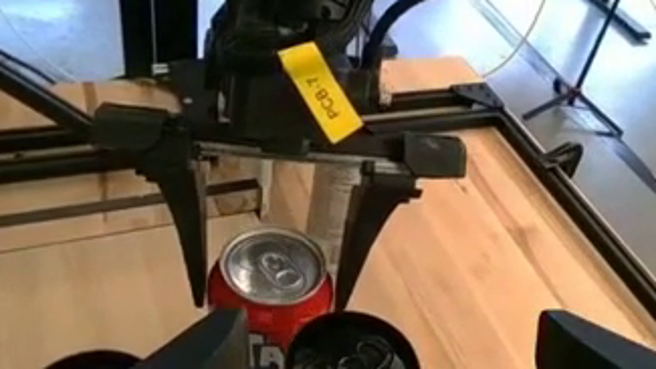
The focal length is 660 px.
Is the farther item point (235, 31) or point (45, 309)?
point (45, 309)

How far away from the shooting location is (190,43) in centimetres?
118.5

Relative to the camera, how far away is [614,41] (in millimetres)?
3240

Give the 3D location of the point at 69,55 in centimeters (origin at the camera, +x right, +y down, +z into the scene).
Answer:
(-93.2, -46.4, 241.5)

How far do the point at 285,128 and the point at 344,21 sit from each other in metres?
0.057

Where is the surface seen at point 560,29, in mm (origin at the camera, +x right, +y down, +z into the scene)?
(1146, -764, 3231)

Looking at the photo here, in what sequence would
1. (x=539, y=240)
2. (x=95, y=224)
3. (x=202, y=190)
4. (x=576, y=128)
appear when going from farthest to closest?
(x=576, y=128)
(x=539, y=240)
(x=95, y=224)
(x=202, y=190)

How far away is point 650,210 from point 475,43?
114.2 cm

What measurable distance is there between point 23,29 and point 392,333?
2.616 meters

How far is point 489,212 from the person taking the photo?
799mm

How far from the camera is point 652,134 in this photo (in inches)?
104.10

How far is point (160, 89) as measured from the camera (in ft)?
2.930

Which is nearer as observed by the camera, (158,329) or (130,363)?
(130,363)

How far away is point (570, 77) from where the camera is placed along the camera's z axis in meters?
2.899

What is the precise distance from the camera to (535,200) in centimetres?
82.8

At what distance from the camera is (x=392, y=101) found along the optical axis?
3.047 feet

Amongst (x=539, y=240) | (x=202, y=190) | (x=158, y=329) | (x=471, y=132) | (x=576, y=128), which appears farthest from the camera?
(x=576, y=128)

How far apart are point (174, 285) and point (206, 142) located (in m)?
0.173

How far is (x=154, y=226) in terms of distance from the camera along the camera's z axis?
0.507 metres

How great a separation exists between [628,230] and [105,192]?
190.8 cm

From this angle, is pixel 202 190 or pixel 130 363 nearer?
pixel 130 363

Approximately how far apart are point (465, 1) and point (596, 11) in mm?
732

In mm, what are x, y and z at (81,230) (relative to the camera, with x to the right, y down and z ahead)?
(-184, 35, 494)
